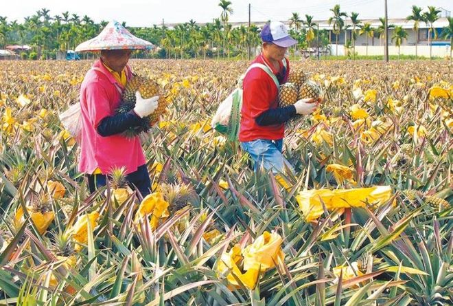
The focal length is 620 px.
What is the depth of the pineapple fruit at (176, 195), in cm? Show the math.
Opposite edges: (159, 190), (192, 190)
Actual span ≈ 14.2 cm
Span in pixels = 192 − 159 = 33 px
Depth = focal length × actual span / span in pixels = 620 × 14.2 / 33 = 266.8 cm
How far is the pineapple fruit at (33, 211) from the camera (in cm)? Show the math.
Opposite edges: (14, 216), (54, 215)
Actual span ≈ 17.2 cm
Span in pixels = √((54 − 14)² + (216 − 215)²) = 40 px
Depth = focal length × actual span / span in pixels = 620 × 17.2 / 40 = 266.6 cm
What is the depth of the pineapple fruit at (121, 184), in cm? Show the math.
Opposite edges: (112, 169), (124, 201)
Actual span ≈ 15.5 cm
Span in pixels = √((124 − 112)² + (201 − 169)²) = 34 px
Depth = focal length × actual span / span in pixels = 620 × 15.5 / 34 = 282.6 cm
